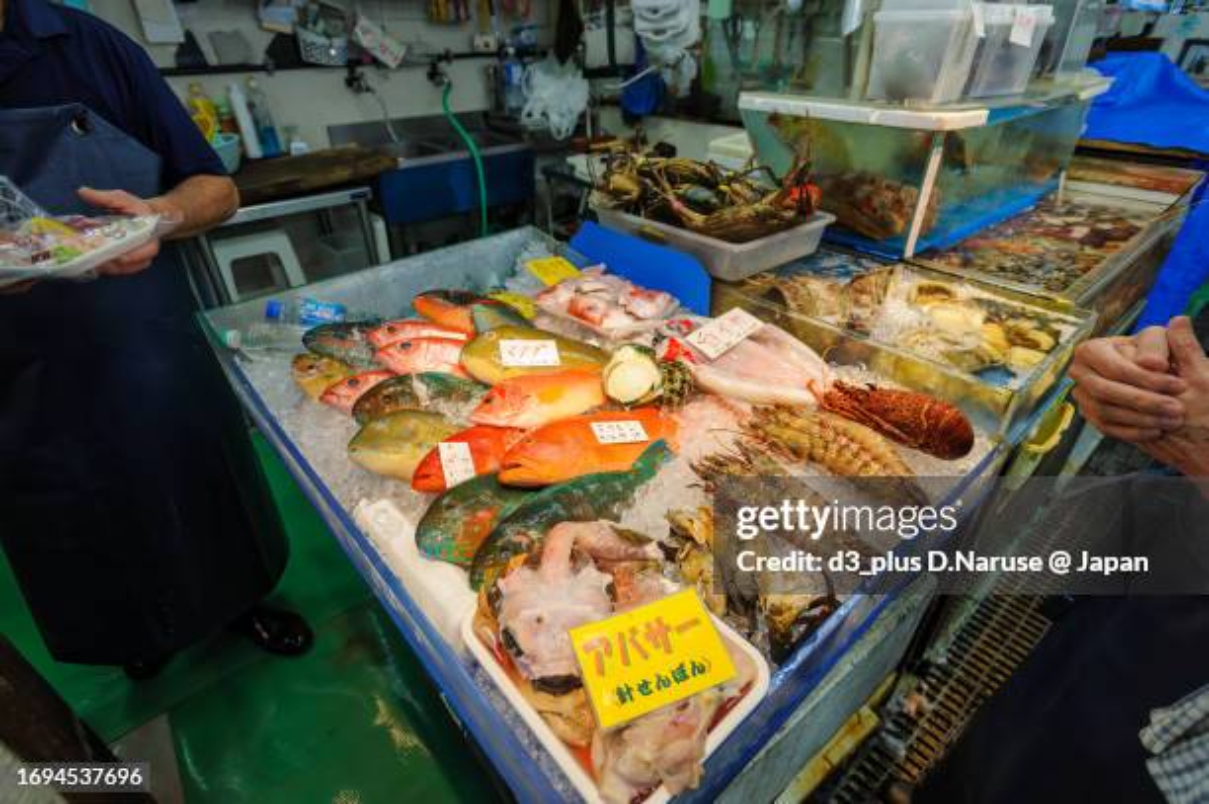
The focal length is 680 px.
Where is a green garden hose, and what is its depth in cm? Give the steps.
Location: (473, 157)
Opposite edges: (445, 81), (486, 234)
Size in the image = sqrt((486 - 445)^2 + (234 - 81)^2) = 158 px
True size ≈ 65.6 cm
Distance from the camera = focal length * true size / size in the image = 680 * 65.6 / 158 = 282.3 cm
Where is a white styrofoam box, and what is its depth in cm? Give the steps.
Location: (725, 251)
Opposite edges: (601, 222), (814, 249)
Size in the image = sqrt((814 - 601)^2 + (249 - 222)^2) = 215 px
True size ≈ 42.9 cm
Distance from the camera = focal length * true size / size in the image = 680 * 42.9 / 215 = 135.7 cm
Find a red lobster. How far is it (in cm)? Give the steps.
Location: (903, 417)
Opposite edges: (816, 392), (972, 441)
Size in the image = sqrt((972 - 816)^2 + (441 - 392)^2) = 164 px
True size ≈ 25.4 cm
Distance from the camera = focal length * true size / size in the image = 680 * 25.4 / 164 = 105.3 cm
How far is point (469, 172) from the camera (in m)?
2.865
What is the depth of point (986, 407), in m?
1.056
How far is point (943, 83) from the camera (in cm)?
132.8
